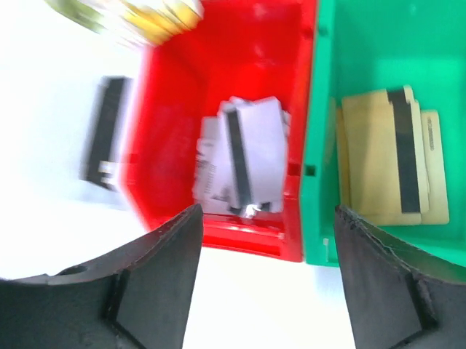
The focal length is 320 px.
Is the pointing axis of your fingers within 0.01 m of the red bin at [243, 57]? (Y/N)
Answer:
N
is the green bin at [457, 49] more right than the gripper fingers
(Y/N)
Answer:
Y
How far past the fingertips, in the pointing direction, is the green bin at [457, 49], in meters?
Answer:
Roughly 0.138 m.
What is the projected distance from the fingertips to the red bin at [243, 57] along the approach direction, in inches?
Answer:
Around 7.1 in forward.
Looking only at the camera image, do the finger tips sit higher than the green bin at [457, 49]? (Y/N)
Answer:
N.
